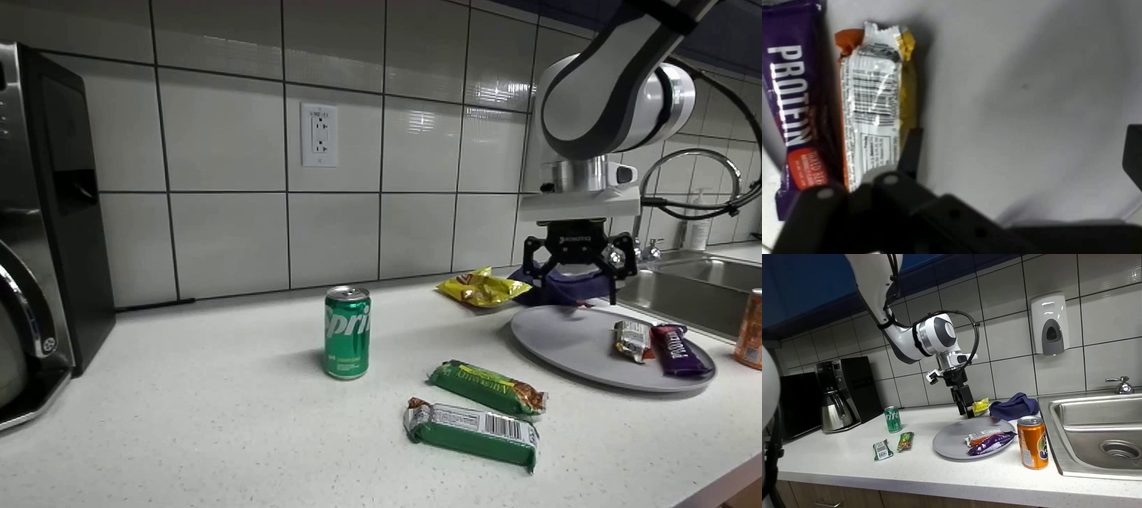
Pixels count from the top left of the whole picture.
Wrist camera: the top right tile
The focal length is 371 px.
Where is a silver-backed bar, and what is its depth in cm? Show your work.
Position in the image: (873, 108)
Edges: (842, 106), (915, 105)
Size in pixels = sqrt((915 - 842)**2 + (106 - 105)**2) = 73 px
True size ~ 4.1 cm
Distance from the camera = focal length * true size / size in pixels = 371 * 4.1 / 73 = 20.8 cm
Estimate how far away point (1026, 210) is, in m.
0.250
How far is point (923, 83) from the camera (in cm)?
22.4
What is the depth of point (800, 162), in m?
0.220
